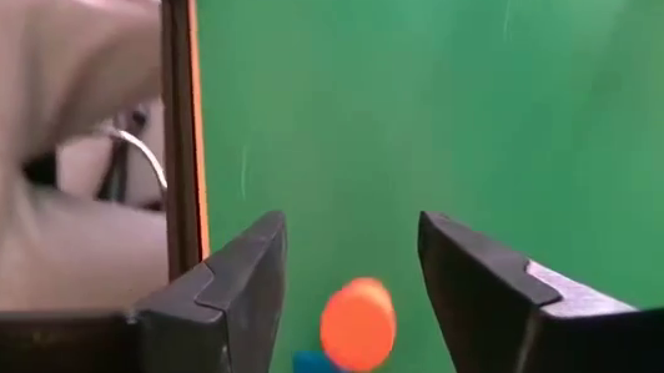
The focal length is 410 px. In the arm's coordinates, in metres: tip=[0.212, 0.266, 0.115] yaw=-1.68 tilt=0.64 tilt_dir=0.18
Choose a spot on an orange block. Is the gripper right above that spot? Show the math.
Orange block: pixel (358, 322)
Going straight down, the gripper lands at: (385, 243)
Offset right in the image ≈ -0.008 m
Offset up in the image ≈ -0.033 m
Image right, in the arm's axes = (cos(yaw), sin(yaw)) = (cos(-1.68), sin(-1.68)) = (-0.109, -0.994)
Image up, in the arm's axes = (-sin(yaw), cos(yaw)) = (0.994, -0.109)
Move = offset right × image right + offset up × image up = -0.008 × (-0.109, -0.994) + (-0.033) × (0.994, -0.109) = (-0.032, 0.012) m
New position = tip + move = (0.212, 0.266) + (-0.032, 0.012) = (0.180, 0.278) m
Length of the move = √((-0.032)² + 0.012²) = 0.034 m
Lined up (within 0.02 m)? 0.034 ≥ 0.02, so no
